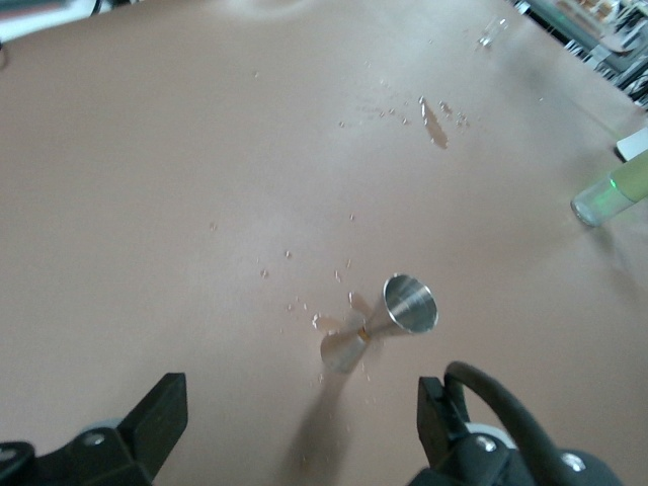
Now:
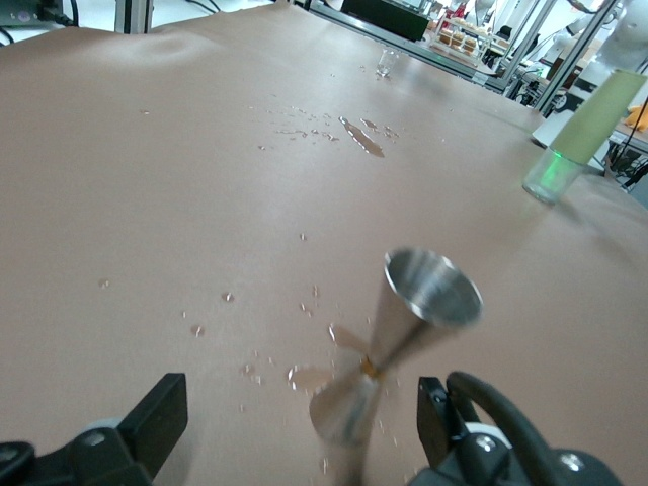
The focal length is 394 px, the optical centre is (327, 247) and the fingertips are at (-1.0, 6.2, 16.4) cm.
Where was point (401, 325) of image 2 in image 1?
[384, 320]
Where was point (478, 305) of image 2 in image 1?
[434, 322]
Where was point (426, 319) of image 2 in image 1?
[397, 323]
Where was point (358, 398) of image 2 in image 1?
[352, 348]
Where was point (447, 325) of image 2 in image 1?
[408, 330]
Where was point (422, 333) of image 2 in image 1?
[394, 328]
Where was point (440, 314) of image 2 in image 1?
[407, 323]
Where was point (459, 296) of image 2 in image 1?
[427, 311]
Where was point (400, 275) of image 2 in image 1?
[395, 287]
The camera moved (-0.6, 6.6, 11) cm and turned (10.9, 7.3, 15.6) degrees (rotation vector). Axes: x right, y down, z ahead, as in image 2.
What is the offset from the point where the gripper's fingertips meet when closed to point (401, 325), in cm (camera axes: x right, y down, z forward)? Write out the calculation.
Match in image 1: (384, 320)
Lens distortion: small
Corrected for the turn = (384, 320) rotated by (-10.9, -7.3, -15.6) degrees = (364, 387)
Disparity in y = 387 - 325 = 62 px
Pixels from centre = 387 - 247 = 140 px
Depth = (focal length × move down - pixels from centre × move ahead) / disparity = (394 × 6.6 - 140 × 11) / 62 = (2600.4 - 1540) / 62 = 1060.4 / 62 = 17.1 cm
Right of the camera = (x - centre x) × depth / focal length = (401 - 327) × 17.1 / 394 = 3.2 cm
Down from the camera = (y - centre y) × depth / focal length = (325 - 247) × 17.1 / 394 = 3.4 cm
From the fingertips = (right, down, depth) - fingertips = (3.2, 3.4, 17.1) - (-1.0, 6.2, 16.4) = (4.2, -2.8, 0.7) cm
If I closed now, would that point be between the fingertips? no
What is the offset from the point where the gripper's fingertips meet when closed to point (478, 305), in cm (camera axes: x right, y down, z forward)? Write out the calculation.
Match in image 1: (434, 322)
Lens distortion: small
Corrected for the turn = (434, 322) rotated by (-10.9, -7.3, -15.6) degrees = (413, 373)
Disparity in y = 373 - 305 = 68 px
Pixels from centre = 373 - 247 = 126 px
Depth = (focal length × move down - pixels from centre × move ahead) / disparity = (394 × 6.6 - 126 × 11) / 68 = (2600.4 - 1386) / 68 = 1214.4 / 68 = 17.9 cm
Right of the camera = (x - centre x) × depth / focal length = (478 - 327) × 17.9 / 394 = 6.9 cm
Down from the camera = (y - centre y) × depth / focal length = (305 - 247) × 17.9 / 394 = 2.6 cm
From the fingertips = (right, down, depth) - fingertips = (6.9, 2.6, 17.9) - (-1.0, 6.2, 16.4) = (7.9, -3.6, 1.5) cm
If I closed now, would that point be between the fingertips? no
